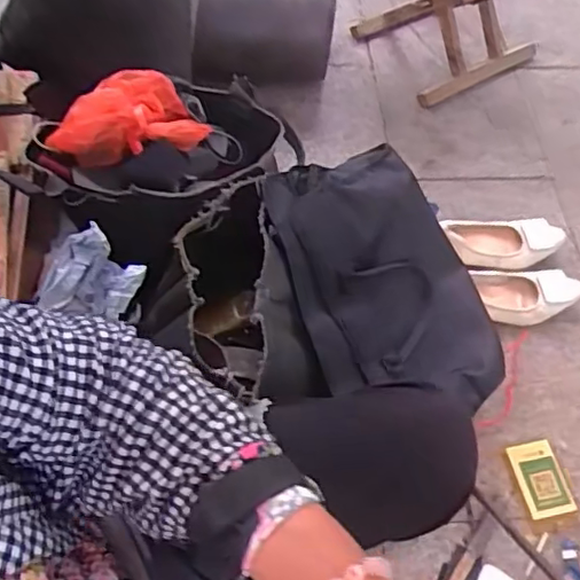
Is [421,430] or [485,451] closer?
[421,430]

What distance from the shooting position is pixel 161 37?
3.311 feet

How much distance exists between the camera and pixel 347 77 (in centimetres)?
137.1

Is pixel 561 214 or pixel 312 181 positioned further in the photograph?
pixel 561 214

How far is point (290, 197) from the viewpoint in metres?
0.848

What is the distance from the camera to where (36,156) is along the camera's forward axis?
85.3 centimetres

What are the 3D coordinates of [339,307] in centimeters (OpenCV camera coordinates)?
(6.5, 2.3, 85.9)

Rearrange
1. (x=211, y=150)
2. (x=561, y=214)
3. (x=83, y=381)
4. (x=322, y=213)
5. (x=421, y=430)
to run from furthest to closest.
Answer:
1. (x=561, y=214)
2. (x=211, y=150)
3. (x=322, y=213)
4. (x=421, y=430)
5. (x=83, y=381)

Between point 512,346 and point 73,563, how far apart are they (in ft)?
2.482

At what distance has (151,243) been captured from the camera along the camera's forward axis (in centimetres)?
83.9

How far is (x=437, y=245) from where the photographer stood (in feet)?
3.003

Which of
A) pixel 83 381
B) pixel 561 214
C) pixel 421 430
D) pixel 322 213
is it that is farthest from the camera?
pixel 561 214

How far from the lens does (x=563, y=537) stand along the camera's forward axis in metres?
0.851

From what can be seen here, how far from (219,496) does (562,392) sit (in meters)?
0.777

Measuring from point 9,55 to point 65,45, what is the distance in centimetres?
11.1

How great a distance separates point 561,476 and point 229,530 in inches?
28.37

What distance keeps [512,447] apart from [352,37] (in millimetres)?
965

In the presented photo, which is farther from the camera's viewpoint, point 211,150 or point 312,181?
point 211,150

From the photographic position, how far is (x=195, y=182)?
90.7cm

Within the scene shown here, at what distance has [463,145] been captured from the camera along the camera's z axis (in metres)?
1.233

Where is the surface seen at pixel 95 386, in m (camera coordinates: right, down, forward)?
(-0.102, 0.051, 0.350)

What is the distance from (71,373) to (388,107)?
1.075 metres

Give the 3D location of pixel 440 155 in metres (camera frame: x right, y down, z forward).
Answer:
(0.278, -0.249, 1.222)
